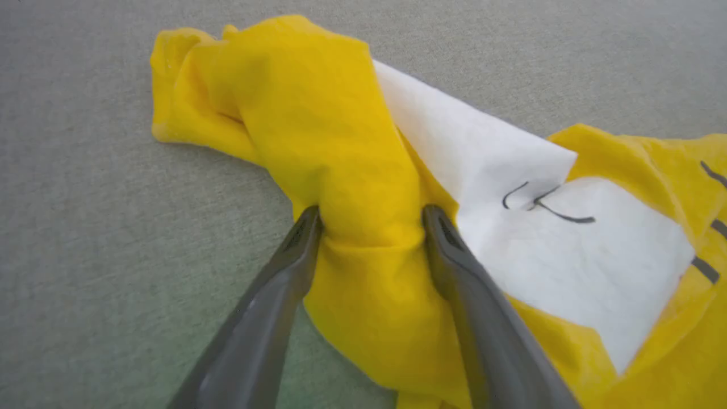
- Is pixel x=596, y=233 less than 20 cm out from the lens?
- Yes.
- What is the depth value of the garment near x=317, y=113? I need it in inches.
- Maybe 3.7 in.
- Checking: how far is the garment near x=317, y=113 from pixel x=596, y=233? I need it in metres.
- Best guess: 0.113 m.
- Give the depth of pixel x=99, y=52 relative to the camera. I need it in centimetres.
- It's roughly 12.9 cm from the lens.
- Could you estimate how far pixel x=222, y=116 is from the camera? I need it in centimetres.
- It's about 11.0 cm away.
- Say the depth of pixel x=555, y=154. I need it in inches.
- That's 4.4 in.
